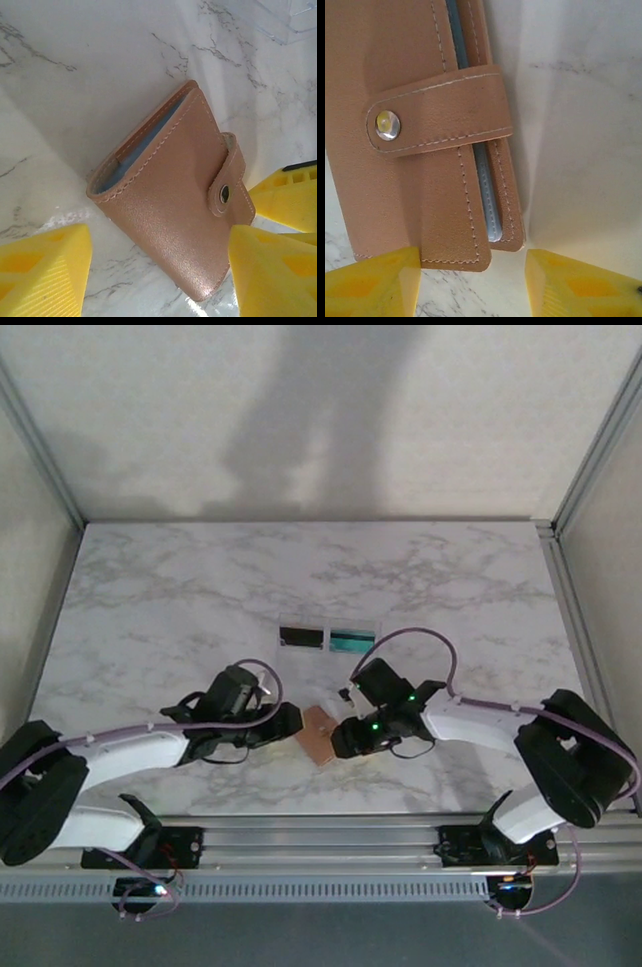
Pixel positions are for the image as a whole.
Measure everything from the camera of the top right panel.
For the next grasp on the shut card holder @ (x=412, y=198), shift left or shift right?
The shut card holder @ (x=412, y=198)? left.
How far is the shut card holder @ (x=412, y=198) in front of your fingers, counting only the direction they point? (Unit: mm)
6 mm more.
